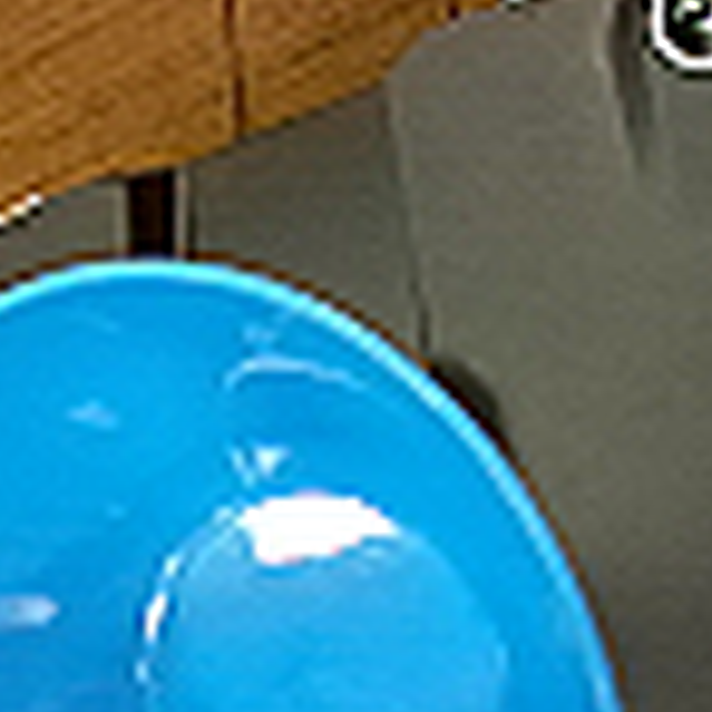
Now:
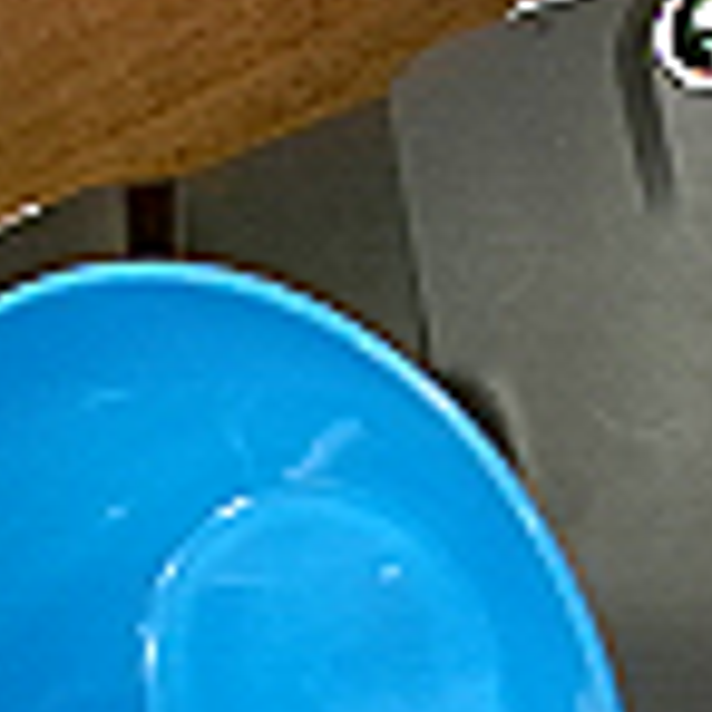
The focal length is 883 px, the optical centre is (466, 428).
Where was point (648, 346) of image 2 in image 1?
[641, 330]
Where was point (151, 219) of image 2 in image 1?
[151, 211]
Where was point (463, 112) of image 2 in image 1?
[455, 99]
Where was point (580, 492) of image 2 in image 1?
[575, 476]
